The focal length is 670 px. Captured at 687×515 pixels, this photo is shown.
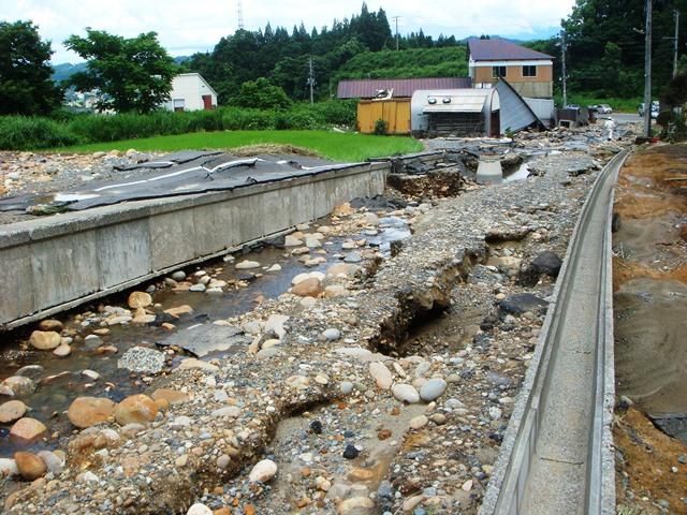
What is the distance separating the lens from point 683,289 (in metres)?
7.05

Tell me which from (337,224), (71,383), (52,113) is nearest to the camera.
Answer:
(71,383)

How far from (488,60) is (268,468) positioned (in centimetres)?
5510

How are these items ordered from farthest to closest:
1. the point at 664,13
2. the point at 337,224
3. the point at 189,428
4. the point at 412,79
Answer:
1. the point at 664,13
2. the point at 412,79
3. the point at 337,224
4. the point at 189,428

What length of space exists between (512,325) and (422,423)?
2.35 metres

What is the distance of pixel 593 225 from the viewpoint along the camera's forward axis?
33.3 ft

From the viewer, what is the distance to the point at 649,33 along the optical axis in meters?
30.2

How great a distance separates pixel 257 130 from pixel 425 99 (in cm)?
1122

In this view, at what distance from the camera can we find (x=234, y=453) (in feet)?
13.1

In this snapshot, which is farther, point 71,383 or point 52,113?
point 52,113

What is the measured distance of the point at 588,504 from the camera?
3.05 metres

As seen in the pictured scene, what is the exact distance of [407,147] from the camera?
24266mm

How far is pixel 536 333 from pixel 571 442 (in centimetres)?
222

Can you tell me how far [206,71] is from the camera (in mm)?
77562

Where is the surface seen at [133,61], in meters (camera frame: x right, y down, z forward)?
(-11.26, -10.51, 35.75)

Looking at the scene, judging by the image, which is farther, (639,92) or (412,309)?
(639,92)

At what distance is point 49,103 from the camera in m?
34.6

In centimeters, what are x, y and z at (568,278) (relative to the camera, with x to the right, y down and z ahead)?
(229, 21, 678)

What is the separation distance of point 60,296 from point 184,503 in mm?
4063

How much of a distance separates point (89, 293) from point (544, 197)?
10370 mm

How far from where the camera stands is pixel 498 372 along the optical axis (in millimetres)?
5047

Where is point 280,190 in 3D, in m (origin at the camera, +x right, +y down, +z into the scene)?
(-1.10, -1.18, 11.69)

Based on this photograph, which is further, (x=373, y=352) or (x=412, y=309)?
(x=412, y=309)
